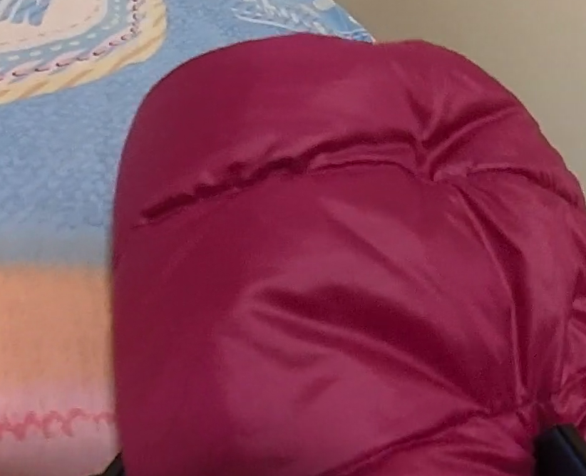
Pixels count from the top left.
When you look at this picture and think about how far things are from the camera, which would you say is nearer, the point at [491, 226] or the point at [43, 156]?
the point at [491, 226]
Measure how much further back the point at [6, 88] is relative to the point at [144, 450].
roughly 7.2 cm
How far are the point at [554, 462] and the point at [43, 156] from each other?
roughly 18.6 cm
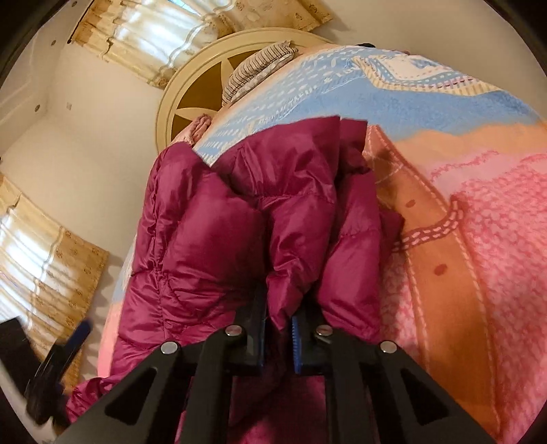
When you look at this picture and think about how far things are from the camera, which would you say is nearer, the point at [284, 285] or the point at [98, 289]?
the point at [284, 285]
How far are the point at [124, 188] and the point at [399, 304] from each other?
roughly 250.4 cm
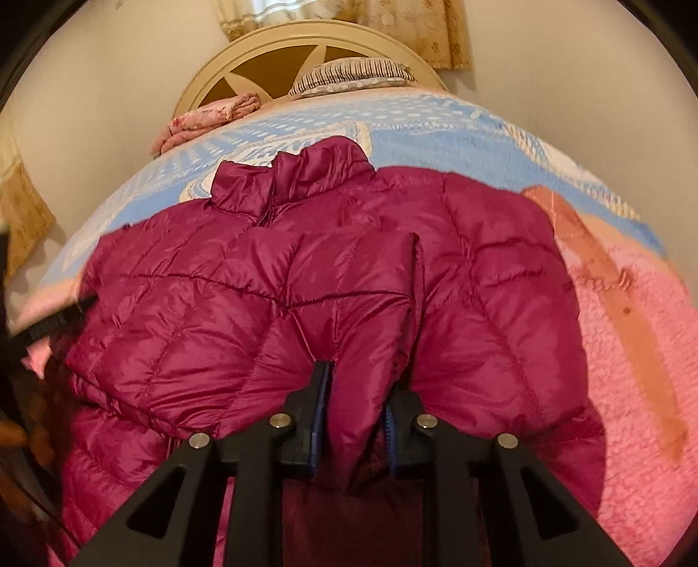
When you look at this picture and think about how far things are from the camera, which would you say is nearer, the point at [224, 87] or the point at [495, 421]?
the point at [495, 421]
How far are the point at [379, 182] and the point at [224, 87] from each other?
roughly 171.6 cm
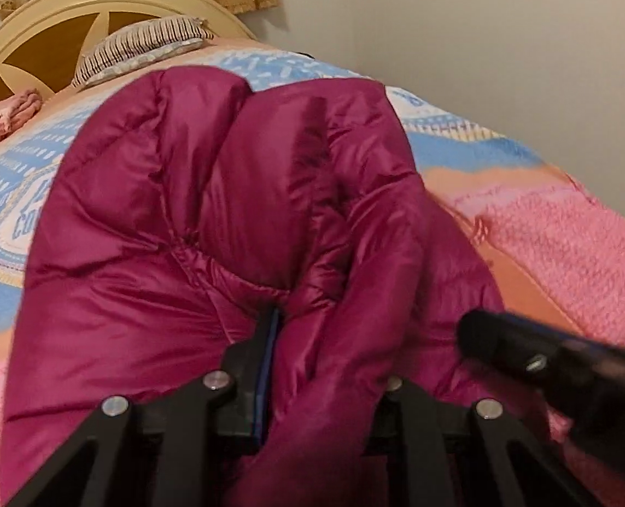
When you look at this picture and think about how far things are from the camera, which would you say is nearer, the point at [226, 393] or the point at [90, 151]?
the point at [226, 393]
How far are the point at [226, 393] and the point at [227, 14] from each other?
roughly 170.7 cm
